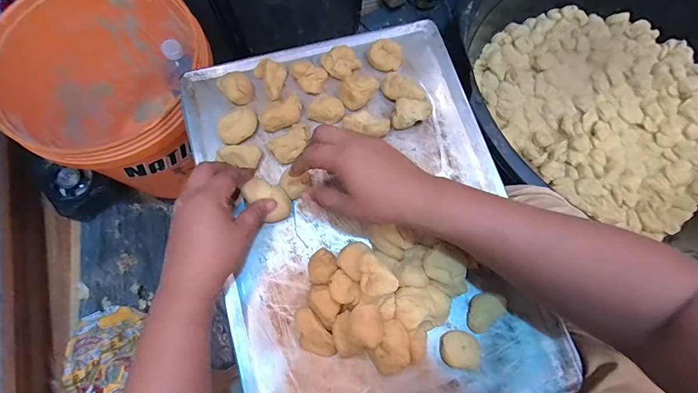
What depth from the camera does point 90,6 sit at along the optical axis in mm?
584

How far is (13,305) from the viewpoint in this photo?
628 millimetres

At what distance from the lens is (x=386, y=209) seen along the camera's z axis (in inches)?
12.36

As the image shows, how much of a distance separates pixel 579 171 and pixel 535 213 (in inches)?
21.60

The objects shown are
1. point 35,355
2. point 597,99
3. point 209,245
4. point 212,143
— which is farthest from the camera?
point 597,99

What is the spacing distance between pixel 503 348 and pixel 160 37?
73.7 centimetres

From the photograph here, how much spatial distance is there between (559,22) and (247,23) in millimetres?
713

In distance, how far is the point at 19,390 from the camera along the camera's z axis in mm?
597

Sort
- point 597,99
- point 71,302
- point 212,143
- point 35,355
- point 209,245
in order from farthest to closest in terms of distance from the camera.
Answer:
point 597,99 → point 71,302 → point 35,355 → point 212,143 → point 209,245

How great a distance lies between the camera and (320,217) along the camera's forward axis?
1.340ft

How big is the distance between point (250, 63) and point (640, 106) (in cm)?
85.7

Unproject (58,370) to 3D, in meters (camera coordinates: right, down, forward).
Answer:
(-0.566, 0.339, 0.695)

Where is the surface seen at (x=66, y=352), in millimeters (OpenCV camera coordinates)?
(-545, 300, 688)

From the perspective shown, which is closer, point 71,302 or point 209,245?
point 209,245

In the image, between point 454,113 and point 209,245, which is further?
point 454,113

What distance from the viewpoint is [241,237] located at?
33.4cm

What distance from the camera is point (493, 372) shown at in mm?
375

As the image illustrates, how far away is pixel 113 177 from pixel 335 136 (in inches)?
20.51

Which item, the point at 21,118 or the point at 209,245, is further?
the point at 21,118

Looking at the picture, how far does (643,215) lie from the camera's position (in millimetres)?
741

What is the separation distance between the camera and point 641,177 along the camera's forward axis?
806 mm

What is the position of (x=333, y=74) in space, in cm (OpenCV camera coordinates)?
(-1.9, -14.9, 44.1)

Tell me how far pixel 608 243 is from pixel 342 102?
0.297 metres
